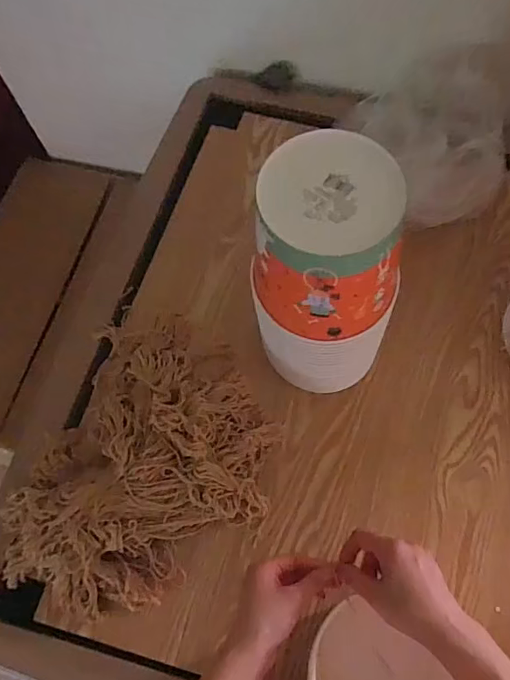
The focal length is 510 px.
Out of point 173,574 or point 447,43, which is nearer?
point 173,574

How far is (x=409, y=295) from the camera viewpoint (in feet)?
2.36

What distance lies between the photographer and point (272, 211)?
1.492 ft

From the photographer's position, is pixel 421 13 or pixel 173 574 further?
pixel 421 13

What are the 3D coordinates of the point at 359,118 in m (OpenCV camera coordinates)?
(0.150, -0.306, 0.758)

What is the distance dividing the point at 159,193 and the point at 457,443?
23.22 inches

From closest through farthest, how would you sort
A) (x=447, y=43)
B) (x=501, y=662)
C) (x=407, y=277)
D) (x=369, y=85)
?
(x=501, y=662)
(x=407, y=277)
(x=447, y=43)
(x=369, y=85)

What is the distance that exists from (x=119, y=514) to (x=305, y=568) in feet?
0.74

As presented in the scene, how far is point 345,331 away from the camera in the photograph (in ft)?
1.72

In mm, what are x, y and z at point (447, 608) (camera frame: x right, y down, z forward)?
(156, 217, 378)

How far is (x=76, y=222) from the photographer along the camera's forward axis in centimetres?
124.1

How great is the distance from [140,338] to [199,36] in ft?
2.14

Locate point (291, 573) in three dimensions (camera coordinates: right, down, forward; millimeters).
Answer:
(34, 222, 458)

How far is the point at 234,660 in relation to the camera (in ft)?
1.27

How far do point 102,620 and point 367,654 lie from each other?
301 millimetres

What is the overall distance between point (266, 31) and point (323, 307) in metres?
0.73

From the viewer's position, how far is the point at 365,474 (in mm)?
617

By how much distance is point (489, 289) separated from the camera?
71.5 centimetres

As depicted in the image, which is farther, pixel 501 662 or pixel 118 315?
pixel 118 315

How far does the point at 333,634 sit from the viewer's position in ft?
1.68

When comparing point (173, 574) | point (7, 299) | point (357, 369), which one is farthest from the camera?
point (7, 299)

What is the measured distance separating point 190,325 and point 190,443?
0.661 feet

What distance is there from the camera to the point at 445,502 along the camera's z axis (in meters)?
0.60
